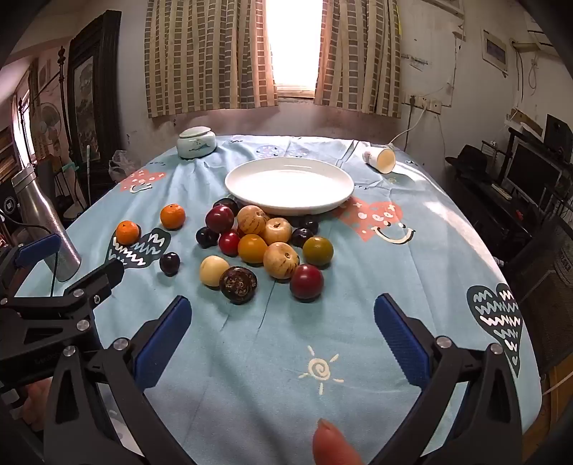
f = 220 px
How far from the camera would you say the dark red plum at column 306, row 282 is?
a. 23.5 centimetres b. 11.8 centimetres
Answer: a.
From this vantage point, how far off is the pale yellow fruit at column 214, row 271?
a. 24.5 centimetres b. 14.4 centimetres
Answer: a.
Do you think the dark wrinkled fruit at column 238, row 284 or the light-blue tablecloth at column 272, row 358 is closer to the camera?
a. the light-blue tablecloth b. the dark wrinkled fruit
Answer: a.
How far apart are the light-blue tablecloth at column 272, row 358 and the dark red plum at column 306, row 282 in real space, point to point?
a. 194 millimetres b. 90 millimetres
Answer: b.
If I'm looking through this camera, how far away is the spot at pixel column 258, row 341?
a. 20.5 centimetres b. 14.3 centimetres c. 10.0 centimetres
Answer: a.
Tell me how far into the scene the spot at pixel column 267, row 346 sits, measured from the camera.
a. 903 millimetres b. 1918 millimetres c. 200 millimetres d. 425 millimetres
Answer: c.
